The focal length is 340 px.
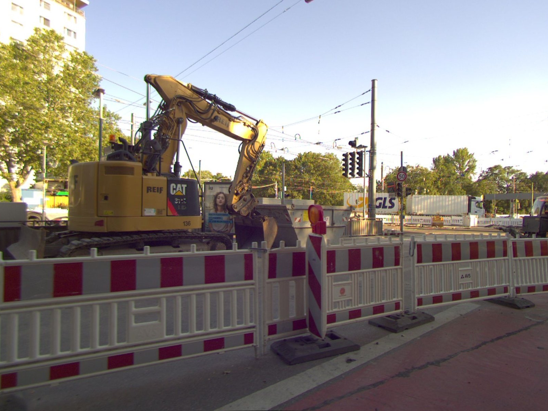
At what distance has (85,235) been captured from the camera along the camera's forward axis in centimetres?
631

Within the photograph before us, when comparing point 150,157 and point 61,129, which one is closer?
point 150,157

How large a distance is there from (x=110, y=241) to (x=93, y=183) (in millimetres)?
1189

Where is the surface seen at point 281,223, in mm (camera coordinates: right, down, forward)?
(229, 562, 11256)

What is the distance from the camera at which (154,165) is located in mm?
7561

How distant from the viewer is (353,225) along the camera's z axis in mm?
16967

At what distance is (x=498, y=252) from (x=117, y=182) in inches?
270

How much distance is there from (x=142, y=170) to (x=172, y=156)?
48.7 inches

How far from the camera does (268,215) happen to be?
9.90 metres

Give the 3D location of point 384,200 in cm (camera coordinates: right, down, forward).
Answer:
(1547, -72, 4755)

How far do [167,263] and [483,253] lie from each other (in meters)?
6.06

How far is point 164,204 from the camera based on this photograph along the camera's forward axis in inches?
285

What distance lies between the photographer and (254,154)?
403 inches

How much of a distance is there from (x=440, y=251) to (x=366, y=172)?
14.1 metres

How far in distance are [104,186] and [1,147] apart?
40509 mm

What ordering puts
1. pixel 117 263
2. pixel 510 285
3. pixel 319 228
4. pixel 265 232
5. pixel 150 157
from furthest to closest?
1. pixel 265 232
2. pixel 150 157
3. pixel 117 263
4. pixel 510 285
5. pixel 319 228

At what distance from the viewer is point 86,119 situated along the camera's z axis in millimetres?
33922

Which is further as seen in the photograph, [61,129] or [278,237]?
[61,129]

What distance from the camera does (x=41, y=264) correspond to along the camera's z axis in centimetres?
739

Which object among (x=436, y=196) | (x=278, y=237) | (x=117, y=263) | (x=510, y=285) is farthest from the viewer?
(x=436, y=196)

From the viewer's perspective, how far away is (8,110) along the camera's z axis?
29018mm

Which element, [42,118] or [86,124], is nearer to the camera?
[42,118]

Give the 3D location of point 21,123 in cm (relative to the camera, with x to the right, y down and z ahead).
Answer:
(-2295, -719, 3027)
